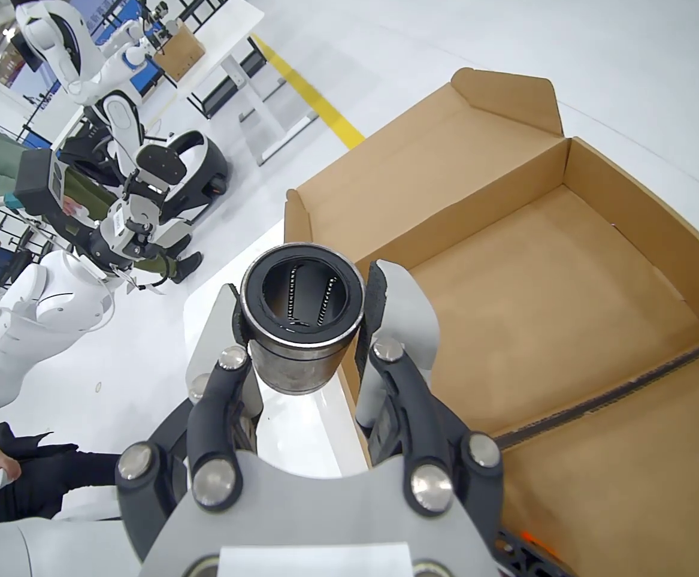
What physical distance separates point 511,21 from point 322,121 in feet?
3.29

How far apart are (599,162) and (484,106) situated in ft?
0.59

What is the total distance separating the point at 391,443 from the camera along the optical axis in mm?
79

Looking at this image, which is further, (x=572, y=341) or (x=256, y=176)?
(x=256, y=176)

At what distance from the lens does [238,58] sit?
8.816ft

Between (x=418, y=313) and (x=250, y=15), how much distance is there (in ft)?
6.94

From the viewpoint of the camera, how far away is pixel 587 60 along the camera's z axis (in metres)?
0.97

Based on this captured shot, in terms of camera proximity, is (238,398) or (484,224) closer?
(238,398)

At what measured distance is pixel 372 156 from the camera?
0.48m

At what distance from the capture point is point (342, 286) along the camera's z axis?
4.77 inches

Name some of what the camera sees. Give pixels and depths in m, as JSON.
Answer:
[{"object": "grey metal cylinder", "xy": [300, 329], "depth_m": 0.105}, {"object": "table", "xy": [297, 434], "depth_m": 0.364}]

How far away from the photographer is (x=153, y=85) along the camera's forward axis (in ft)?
11.54

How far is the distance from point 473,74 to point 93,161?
2.78 m

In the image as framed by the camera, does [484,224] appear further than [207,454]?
Yes

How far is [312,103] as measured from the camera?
1770 millimetres

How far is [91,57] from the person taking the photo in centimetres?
121.9

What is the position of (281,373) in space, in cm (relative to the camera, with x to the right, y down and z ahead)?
(-3.0, 3.6, 12.0)

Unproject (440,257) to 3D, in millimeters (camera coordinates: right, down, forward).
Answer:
(111, -38, 364)
